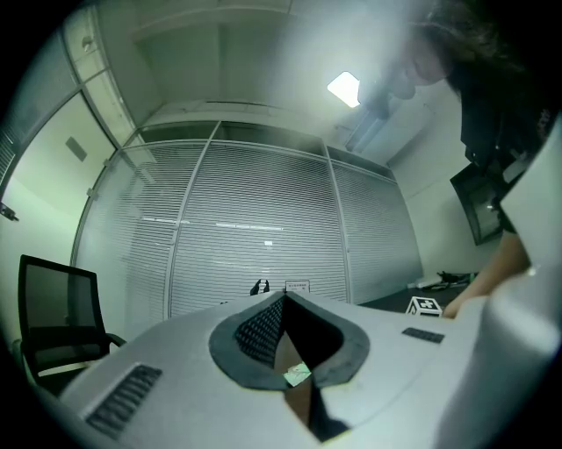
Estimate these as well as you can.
Determine the distance from the spot at pixel [243, 171] to the spot at pixel [392, 204]. (in cm)
183.3 cm.
The spot at pixel [201, 166] vs the spot at pixel [207, 267]: how much deeper into the scene is the first? (in cm)
24.1 cm.
Is the spot at pixel [243, 171] farther from the camera than the spot at pixel [371, 200], or is it the other way around?
The spot at pixel [371, 200].
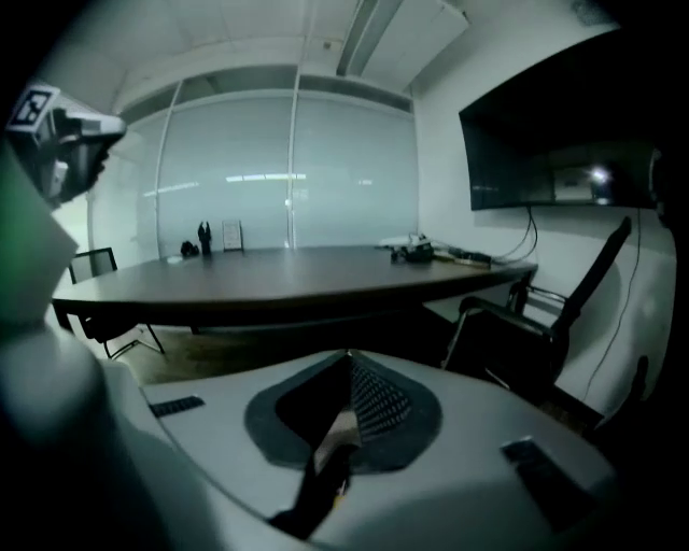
Determine the distance from the spot at pixel [455, 308] to the spot at pixel [225, 300]. (in cm)
166.3 cm.
The spot at pixel [412, 195] vs the spot at pixel [346, 174]: how much deeper into the scene is the first? (in cm)
20.6 cm.
Is the spot at pixel [225, 300] farther from the camera than the spot at pixel [455, 308], or is it the other way around?
The spot at pixel [455, 308].
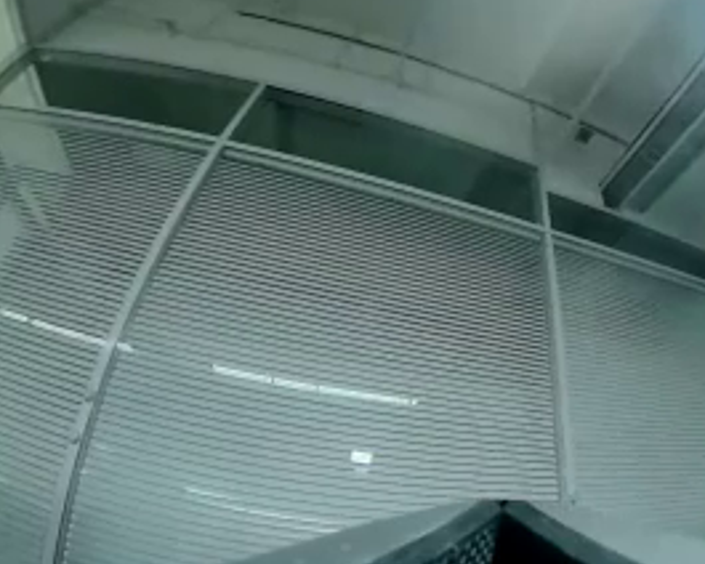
Determine the distance from the spot at pixel [262, 395] to the spot at pixel [347, 190]. (in cm)
78.4 cm.
The spot at pixel [171, 49] vs the spot at pixel [347, 190]: how much deeper into the scene is the first? (in cm)
36.7 cm.
Is the spot at pixel [434, 355] farther from the camera than the spot at pixel [384, 488], or is it the other way around?
The spot at pixel [434, 355].
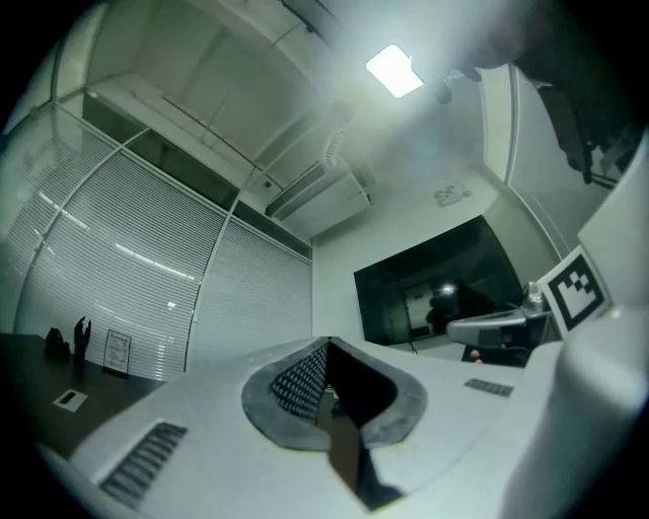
Determine the distance from the spot at pixel [316, 211] to the spot at pixel [371, 165]. (in cm)
113.9 cm.
The spot at pixel [371, 165] vs the spot at pixel [302, 183]: how much deeper into the scene is the first? (in cm)
43.3 cm.
Is the spot at pixel [286, 242] farther from the camera than the spot at pixel [428, 267], or is it the other way around?
The spot at pixel [286, 242].
